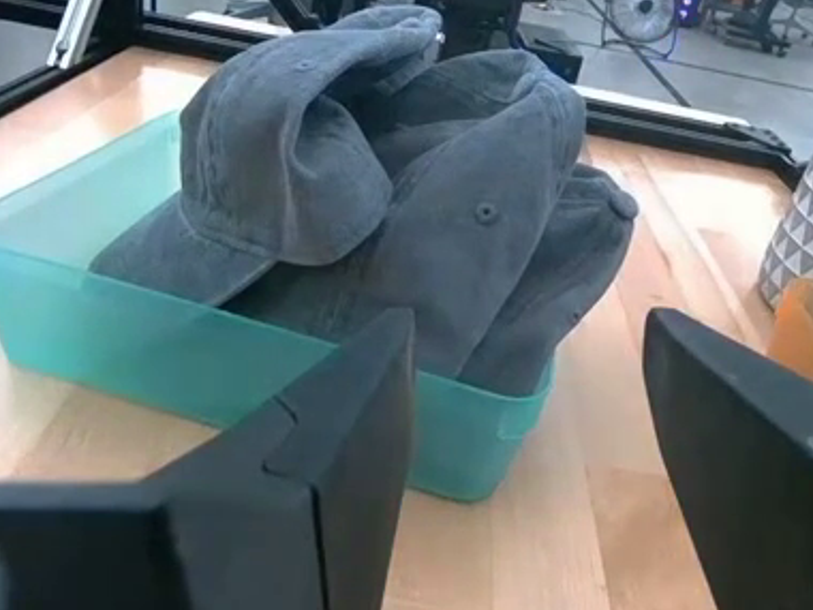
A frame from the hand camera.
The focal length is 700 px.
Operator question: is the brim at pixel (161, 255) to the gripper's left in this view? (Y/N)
Y
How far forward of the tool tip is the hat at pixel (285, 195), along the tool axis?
5.9in
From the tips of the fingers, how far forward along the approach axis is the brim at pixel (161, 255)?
7.1in
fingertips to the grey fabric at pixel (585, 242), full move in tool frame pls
Right: 1.9in / down: 2.3in / forward: 7.5in
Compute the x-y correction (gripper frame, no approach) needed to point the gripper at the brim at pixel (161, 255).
Left: 5.4in / down: 2.4in
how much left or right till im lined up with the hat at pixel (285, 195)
Left: 2.8in
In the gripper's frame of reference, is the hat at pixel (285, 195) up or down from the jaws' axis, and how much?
Down: 0.9in
